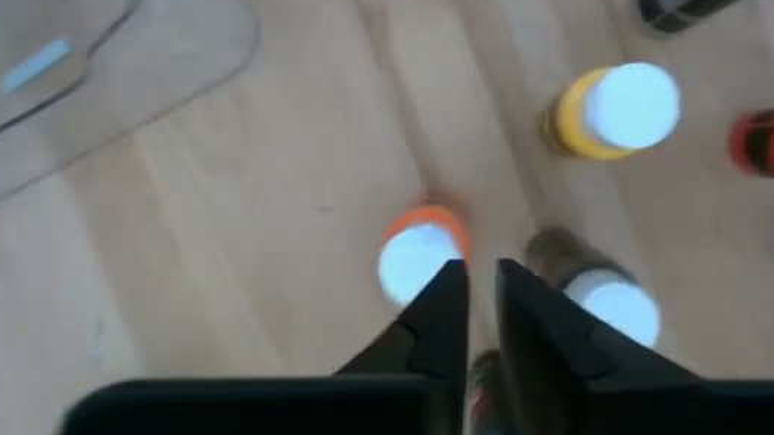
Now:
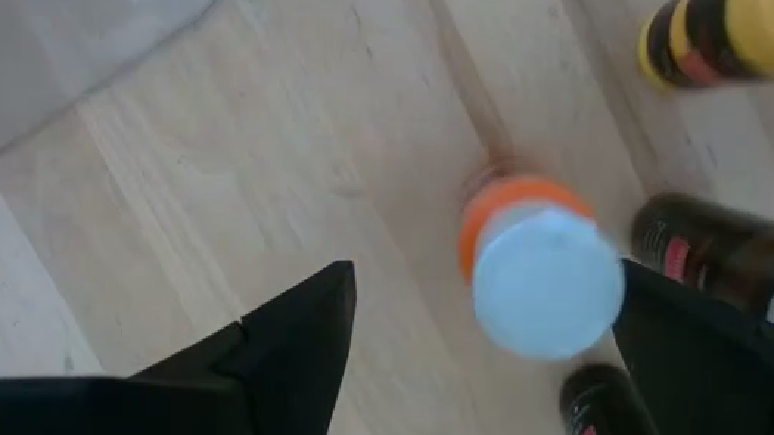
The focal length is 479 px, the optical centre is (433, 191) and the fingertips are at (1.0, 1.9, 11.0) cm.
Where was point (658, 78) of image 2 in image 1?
[545, 147]
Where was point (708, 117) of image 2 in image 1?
[582, 178]
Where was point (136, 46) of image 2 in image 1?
[183, 93]
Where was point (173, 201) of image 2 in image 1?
[197, 202]
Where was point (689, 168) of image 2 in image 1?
[568, 212]
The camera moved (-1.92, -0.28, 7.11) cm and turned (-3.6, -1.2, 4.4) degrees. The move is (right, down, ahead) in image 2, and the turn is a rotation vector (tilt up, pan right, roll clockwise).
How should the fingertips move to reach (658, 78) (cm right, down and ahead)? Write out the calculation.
Same point in image 1: (545, 147)
Lens distortion: small
Without the rotation = (545, 147) rotated by (3.6, 1.2, -4.4) degrees = (552, 107)
Shift in x = 552 - 658 = -106 px
Pixels from centre = 552 - 433 = 119 px
Depth = (focal length * move right - pixels from centre * move ahead) / shift = (479 * (-1.92) - 119 * 7.11) / (-106) = (-919.68 - 846.09) / (-106) = -1765.77 / (-106) = 16.7 cm
Right of the camera = (x - centre x) * depth / focal length = (658 - 433) * 16.7 / 479 = 7.8 cm
Down from the camera = (y - centre y) * depth / focal length = (78 - 191) * 16.7 / 479 = -3.9 cm
Offset = (right, down, depth) - fingertips = (7.8, -3.9, 16.7) - (1.0, 1.9, 11.0) = (6.8, -5.8, 5.7) cm
Is that point where the fingertips would close? no
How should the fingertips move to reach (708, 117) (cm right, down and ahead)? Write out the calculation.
Same point in image 1: (582, 178)
Lens distortion: small
Without the rotation = (582, 178) rotated by (3.6, 1.2, -4.4) degrees = (591, 136)
Shift in x = 591 - 708 = -117 px
Pixels from centre = 591 - 433 = 158 px
Depth = (focal length * move right - pixels from centre * move ahead) / shift = (479 * (-1.92) - 158 * 7.11) / (-117) = (-919.68 - 1123.38) / (-117) = -2043.06 / (-117) = 17.5 cm
Right of the camera = (x - centre x) * depth / focal length = (708 - 433) * 17.5 / 479 = 10.0 cm
Down from the camera = (y - centre y) * depth / focal length = (117 - 191) * 17.5 / 479 = -2.7 cm
Offset = (right, down, depth) - fingertips = (10.0, -2.7, 17.5) - (1.0, 1.9, 11.0) = (9.0, -4.6, 6.5) cm
Is that point where the fingertips would close? no
